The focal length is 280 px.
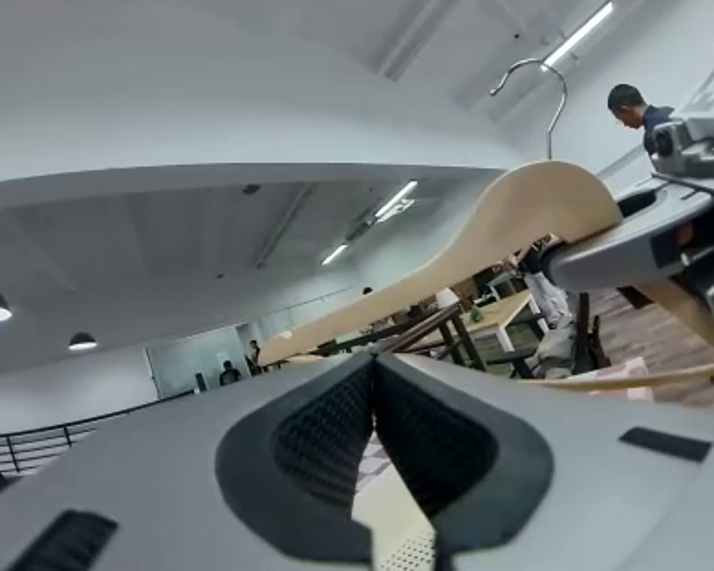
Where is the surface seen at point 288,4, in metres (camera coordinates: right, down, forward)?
(-0.615, -2.324, 1.551)

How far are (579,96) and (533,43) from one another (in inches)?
47.85

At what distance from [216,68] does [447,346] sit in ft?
8.32

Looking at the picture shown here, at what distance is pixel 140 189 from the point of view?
1.16 metres

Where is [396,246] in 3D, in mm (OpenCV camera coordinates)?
(794, -778, 5520)

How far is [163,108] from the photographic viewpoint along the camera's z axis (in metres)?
1.16

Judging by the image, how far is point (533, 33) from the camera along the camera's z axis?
225.9cm

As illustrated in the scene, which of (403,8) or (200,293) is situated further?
(200,293)

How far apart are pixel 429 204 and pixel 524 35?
3.38 m

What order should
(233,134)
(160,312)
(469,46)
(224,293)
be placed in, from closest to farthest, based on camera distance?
(233,134) → (469,46) → (160,312) → (224,293)

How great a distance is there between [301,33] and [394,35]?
1039mm

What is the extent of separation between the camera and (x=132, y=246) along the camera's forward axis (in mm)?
3582

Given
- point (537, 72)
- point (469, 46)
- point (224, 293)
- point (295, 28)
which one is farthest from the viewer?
point (224, 293)

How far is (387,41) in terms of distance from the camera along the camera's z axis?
2196 millimetres

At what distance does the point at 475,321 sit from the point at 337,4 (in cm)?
305.6

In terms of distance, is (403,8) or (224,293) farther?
(224,293)

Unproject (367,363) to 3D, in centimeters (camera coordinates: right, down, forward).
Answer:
(0.4, 3.0, 10.9)

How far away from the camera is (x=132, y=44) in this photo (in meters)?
1.08

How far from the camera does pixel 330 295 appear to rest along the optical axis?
588.7cm

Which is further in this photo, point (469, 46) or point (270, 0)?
point (469, 46)

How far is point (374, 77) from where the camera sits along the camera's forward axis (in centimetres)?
235.2

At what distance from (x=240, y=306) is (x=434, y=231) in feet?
13.80

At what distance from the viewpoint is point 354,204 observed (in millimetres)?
4974
